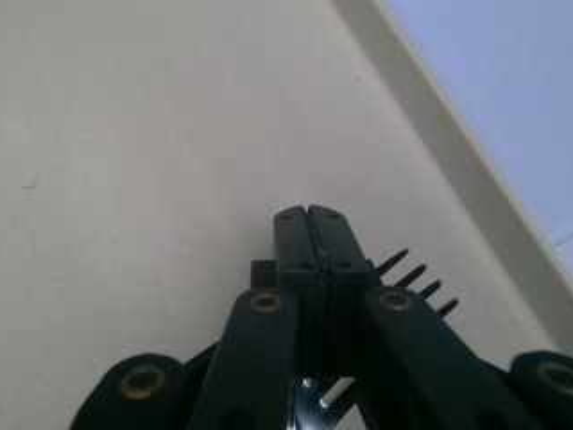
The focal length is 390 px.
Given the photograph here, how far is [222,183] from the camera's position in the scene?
12.2 centimetres

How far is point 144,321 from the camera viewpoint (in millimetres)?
106

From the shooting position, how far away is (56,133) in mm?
120

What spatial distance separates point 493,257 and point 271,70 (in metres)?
0.097

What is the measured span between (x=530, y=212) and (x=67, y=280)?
150 millimetres

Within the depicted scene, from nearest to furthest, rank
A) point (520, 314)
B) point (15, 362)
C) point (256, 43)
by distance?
point (15, 362) < point (520, 314) < point (256, 43)

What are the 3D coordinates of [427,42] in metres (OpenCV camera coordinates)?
(0.056, -0.069, 0.157)

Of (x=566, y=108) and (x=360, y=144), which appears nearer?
(x=360, y=144)

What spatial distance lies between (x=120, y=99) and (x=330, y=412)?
0.368ft

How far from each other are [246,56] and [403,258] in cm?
8.9

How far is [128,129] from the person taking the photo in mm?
124

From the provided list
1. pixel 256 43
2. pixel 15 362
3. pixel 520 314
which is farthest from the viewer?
pixel 256 43

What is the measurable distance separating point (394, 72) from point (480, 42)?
50 millimetres

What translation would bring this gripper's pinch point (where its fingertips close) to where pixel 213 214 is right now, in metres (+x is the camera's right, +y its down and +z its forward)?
(-0.027, -0.007, 0.006)

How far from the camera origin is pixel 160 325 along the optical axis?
0.348ft

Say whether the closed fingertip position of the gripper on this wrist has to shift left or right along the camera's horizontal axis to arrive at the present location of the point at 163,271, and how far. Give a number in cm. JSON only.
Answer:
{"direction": "left", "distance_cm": 4.0}

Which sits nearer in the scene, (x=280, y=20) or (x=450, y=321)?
(x=450, y=321)

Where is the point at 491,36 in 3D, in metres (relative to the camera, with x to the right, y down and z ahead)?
(0.084, -0.073, 0.162)

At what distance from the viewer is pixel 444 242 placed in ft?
0.413

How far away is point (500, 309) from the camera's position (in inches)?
4.75

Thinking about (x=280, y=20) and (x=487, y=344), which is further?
(x=280, y=20)

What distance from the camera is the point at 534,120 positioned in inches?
5.89

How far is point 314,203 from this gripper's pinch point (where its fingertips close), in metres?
0.016

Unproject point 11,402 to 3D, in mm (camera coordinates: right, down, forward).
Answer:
(-70, 47, 95)

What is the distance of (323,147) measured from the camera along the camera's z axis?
13.1 cm

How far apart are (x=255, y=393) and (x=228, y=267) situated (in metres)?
0.065

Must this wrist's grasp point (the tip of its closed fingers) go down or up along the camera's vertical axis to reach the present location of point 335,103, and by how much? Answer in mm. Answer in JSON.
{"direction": "up", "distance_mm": 46}
